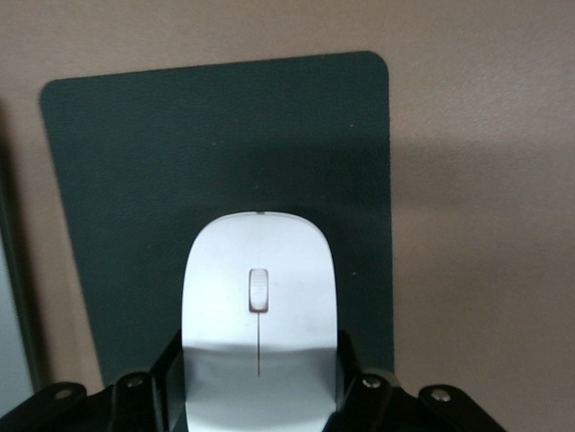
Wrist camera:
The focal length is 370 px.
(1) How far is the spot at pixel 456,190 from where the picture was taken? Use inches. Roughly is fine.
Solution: Depth: 7 inches.
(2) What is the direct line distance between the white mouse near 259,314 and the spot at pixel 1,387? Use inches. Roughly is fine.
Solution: The distance is about 6 inches.
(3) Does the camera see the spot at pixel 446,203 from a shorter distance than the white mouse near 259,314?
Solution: Nope.
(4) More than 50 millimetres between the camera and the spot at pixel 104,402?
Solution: Yep.
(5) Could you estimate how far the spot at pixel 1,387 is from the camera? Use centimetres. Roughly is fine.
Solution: 19 centimetres, roughly.
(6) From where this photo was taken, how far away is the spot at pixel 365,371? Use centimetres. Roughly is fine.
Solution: Approximately 12 centimetres.
